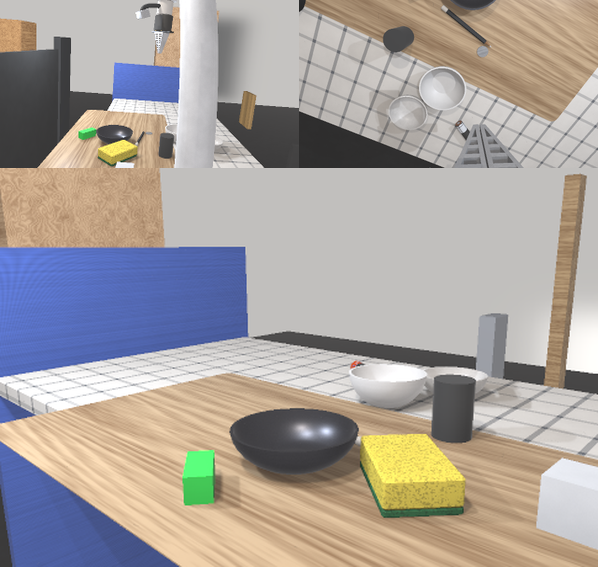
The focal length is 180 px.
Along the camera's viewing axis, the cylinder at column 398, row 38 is 34.2 cm out.
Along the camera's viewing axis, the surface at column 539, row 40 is 39.1 cm out.
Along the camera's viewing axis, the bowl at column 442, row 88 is 44.0 cm out.
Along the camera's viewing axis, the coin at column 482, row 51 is 40.4 cm out.
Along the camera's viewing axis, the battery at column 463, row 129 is 46.1 cm out.
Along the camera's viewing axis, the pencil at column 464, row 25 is 38.0 cm out.
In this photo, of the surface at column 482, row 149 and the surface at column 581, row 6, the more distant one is the surface at column 581, row 6.
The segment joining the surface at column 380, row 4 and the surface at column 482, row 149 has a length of 38.2 cm.
